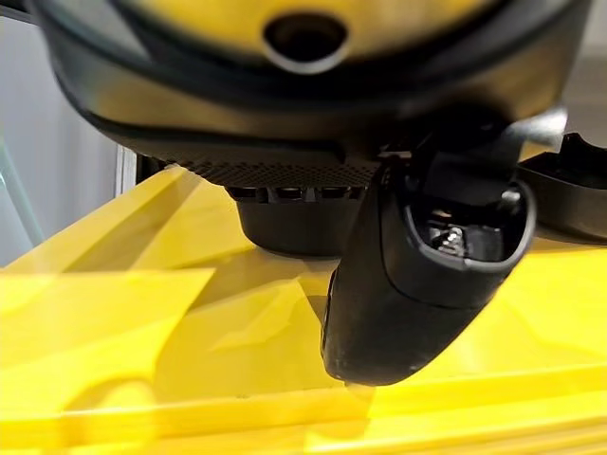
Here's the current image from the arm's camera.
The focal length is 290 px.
<question>What's the camera's distance to the surface at (x=334, y=161), in cm? Roughly is fine.</question>
<answer>about 6 centimeters</answer>
<question>Estimate, in the real 3D scene, the distance from the surface at (x=487, y=183) to the surface at (x=334, y=161). Measure in cm. Roughly is fine.</question>
<answer>about 3 centimeters</answer>
<question>The surface at (x=457, y=246) — depth, in cm? Roughly is fine.</question>
<answer>about 5 centimeters</answer>
<question>How far from the surface at (x=457, y=246) is the surface at (x=220, y=160), in cm? Roughly is fine.</question>
<answer>about 5 centimeters</answer>
<question>Depth to the surface at (x=487, y=183), please. Measure in cm. Roughly is fine.</question>
<answer>about 5 centimeters</answer>
<question>Is it the case that the surface at (x=466, y=428) is closer to the camera than the surface at (x=535, y=99)?</question>
<answer>no</answer>
